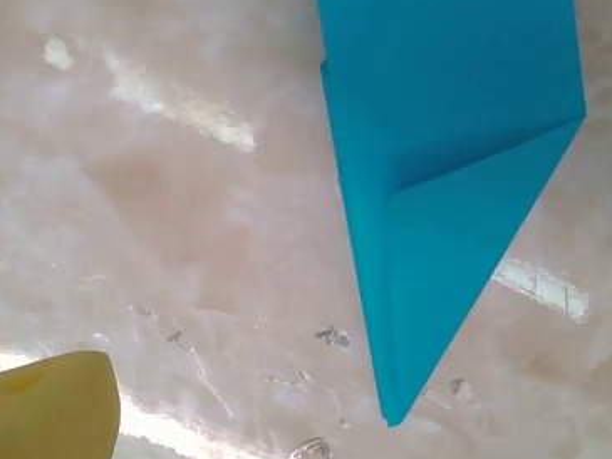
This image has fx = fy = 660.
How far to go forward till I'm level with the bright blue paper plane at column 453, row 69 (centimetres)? 15.7
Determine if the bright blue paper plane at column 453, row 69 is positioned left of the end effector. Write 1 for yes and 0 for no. 0
